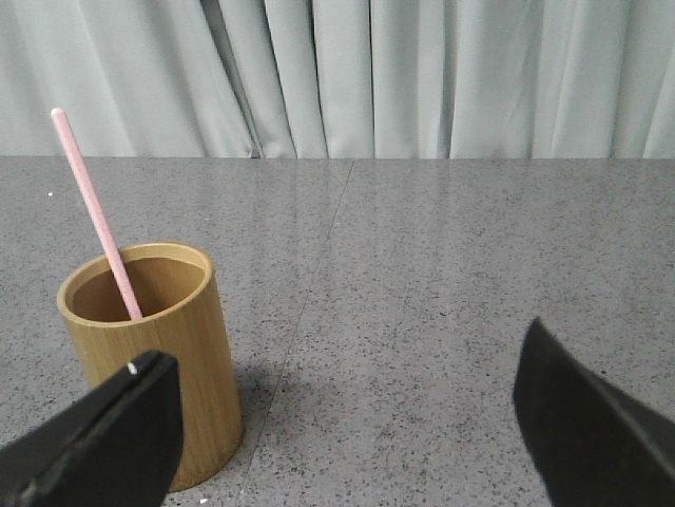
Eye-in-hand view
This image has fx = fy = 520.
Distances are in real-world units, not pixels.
Distance from point (175,40) to point (457,348)?
=> 0.595 metres
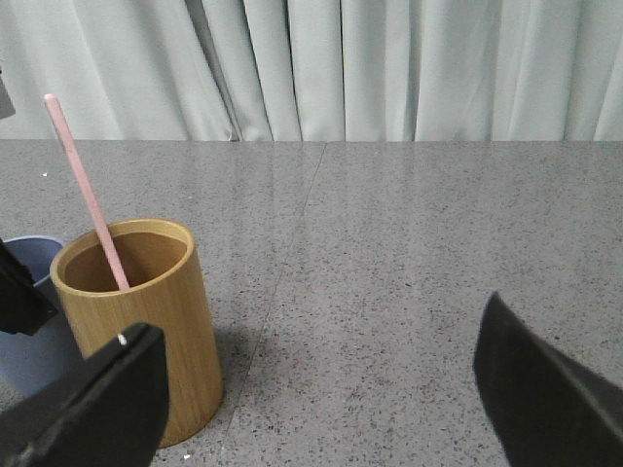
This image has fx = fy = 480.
Distance from point (159,140) to point (66,267)?
=> 0.564 metres
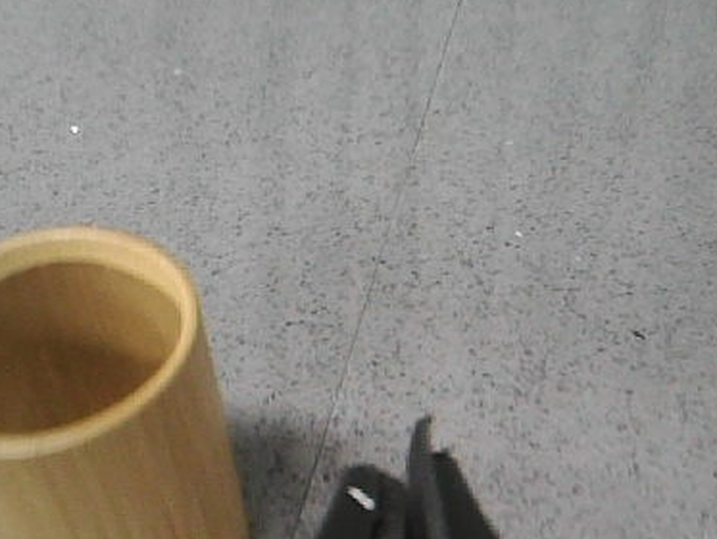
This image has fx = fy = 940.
Distance from point (704,243) to point (544,439)?
=> 0.144 metres
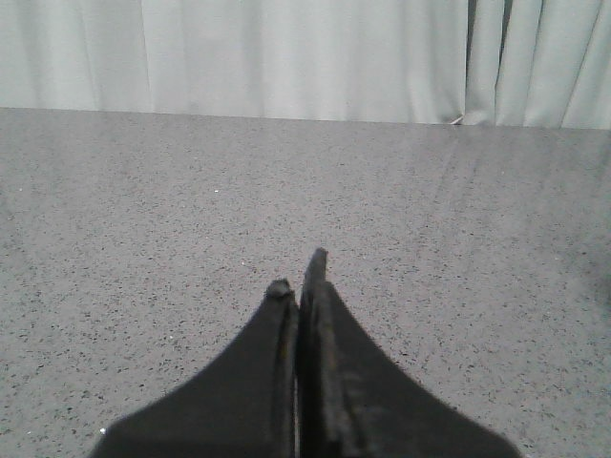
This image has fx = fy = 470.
Distance from point (548,286) to point (495,129)?
=> 0.442 metres
